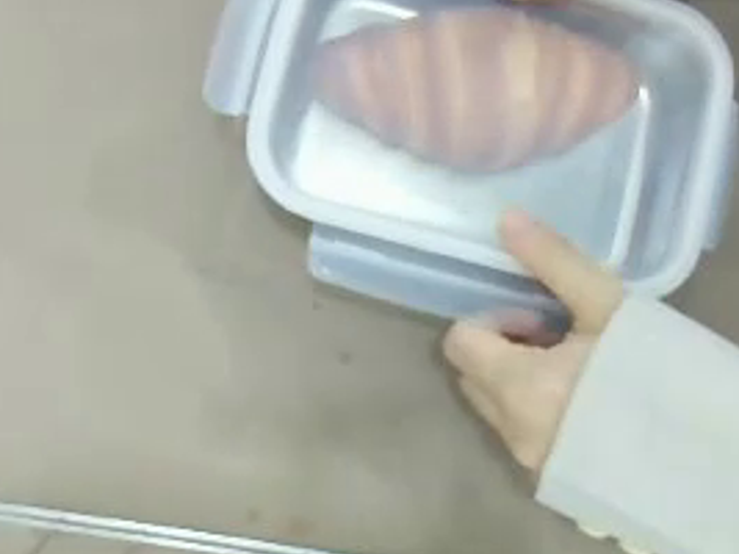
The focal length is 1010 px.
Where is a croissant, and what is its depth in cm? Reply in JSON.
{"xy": [491, 90], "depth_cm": 40.8}
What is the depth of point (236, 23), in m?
0.438
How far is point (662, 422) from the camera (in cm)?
35.1
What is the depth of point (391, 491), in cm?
45.8
